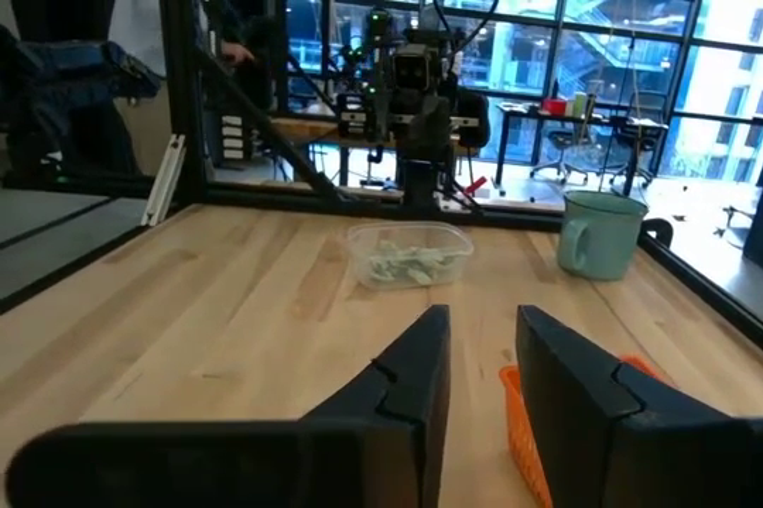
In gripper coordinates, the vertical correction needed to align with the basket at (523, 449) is 0.159 m down.
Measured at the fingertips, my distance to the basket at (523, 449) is 0.207 m.
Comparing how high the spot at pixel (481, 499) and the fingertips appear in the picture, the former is lower.
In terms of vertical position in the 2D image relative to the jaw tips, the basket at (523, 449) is further down.
